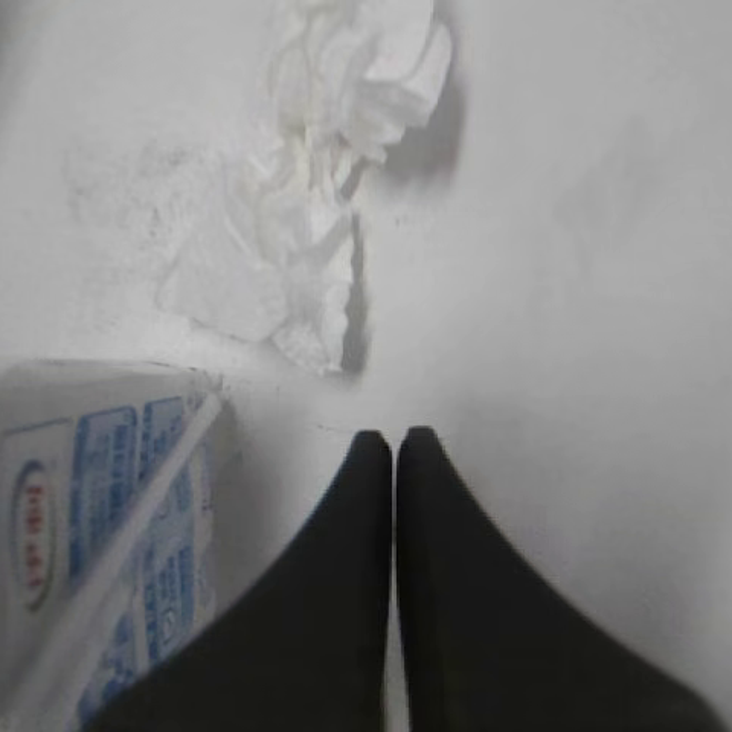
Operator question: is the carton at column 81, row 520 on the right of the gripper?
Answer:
No.
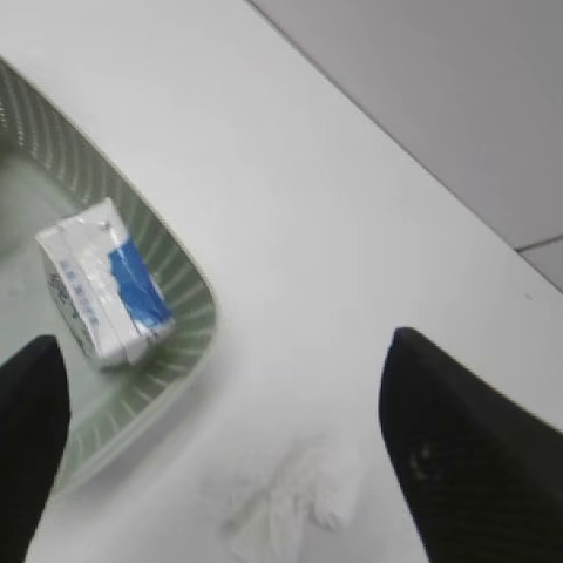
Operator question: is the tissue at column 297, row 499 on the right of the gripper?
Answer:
Yes.
